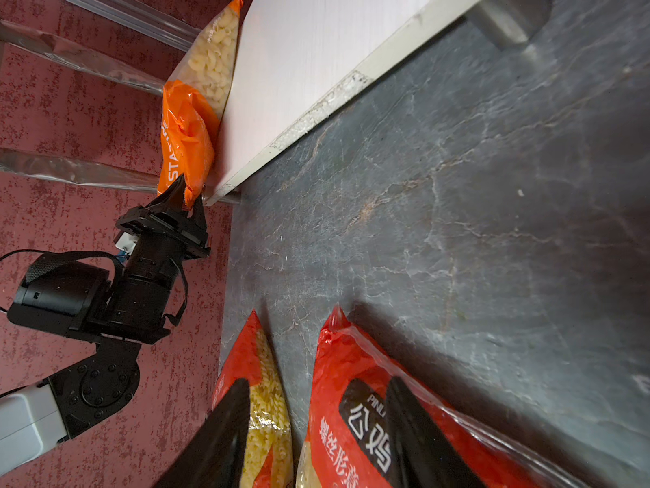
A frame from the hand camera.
| depth of the point at (x=566, y=443) | 5 inches. |
| farther of the point at (x=439, y=106) and the point at (x=280, y=276) | The point at (x=280, y=276). |
| the point at (x=570, y=349) distance to camera | 5 inches. |
| sensor-to-point at (x=156, y=240) distance | 13 inches. |
| camera depth of the point at (x=621, y=263) | 4 inches. |
| the point at (x=117, y=295) distance to camera | 11 inches. |
